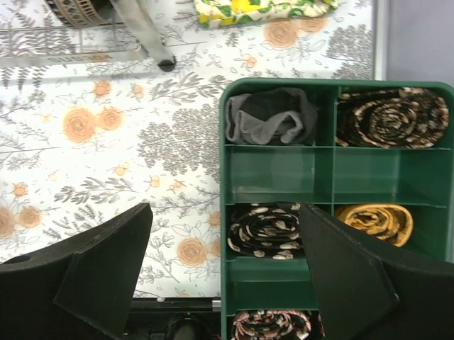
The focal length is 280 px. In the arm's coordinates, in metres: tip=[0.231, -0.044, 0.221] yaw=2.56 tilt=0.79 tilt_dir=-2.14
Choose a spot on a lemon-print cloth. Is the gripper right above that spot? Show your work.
Lemon-print cloth: pixel (216, 13)
Spot straight below the gripper: (227, 182)
Offset right in the image ≈ -0.014 m
Offset up in the image ≈ 0.187 m
Image right, in the arm's axes = (cos(yaw), sin(yaw)) = (cos(2.56), sin(2.56)) = (-0.836, 0.549)
Image up, in the arm's axes = (-sin(yaw), cos(yaw)) = (-0.549, -0.836)
Move = offset right × image right + offset up × image up = -0.014 × (-0.836, 0.549) + 0.187 × (-0.549, -0.836) = (-0.091, -0.164) m
Target = tip + move = (0.231, -0.044) + (-0.091, -0.164) = (0.140, -0.208) m
Length of the move = √((-0.091)² + (-0.164)²) = 0.188 m
Lined up (within 0.02 m)? 0.188 ≥ 0.02, so no
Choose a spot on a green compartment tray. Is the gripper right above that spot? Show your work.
Green compartment tray: pixel (327, 175)
Spot straight below the gripper: (227, 182)
Offset right in the image ≈ 0.109 m
Offset up in the image ≈ 0.005 m
Image right, in the arm's axes = (cos(yaw), sin(yaw)) = (cos(2.56), sin(2.56)) = (-0.836, 0.549)
Image up, in the arm's axes = (-sin(yaw), cos(yaw)) = (-0.549, -0.836)
Move = offset right × image right + offset up × image up = 0.109 × (-0.836, 0.549) + 0.005 × (-0.549, -0.836) = (-0.094, 0.056) m
Target = tip + move = (0.231, -0.044) + (-0.094, 0.056) = (0.137, 0.012) m
Length of the move = √((-0.094)² + 0.056²) = 0.109 m
Lined up (within 0.02 m)? 0.109 ≥ 0.02, so no
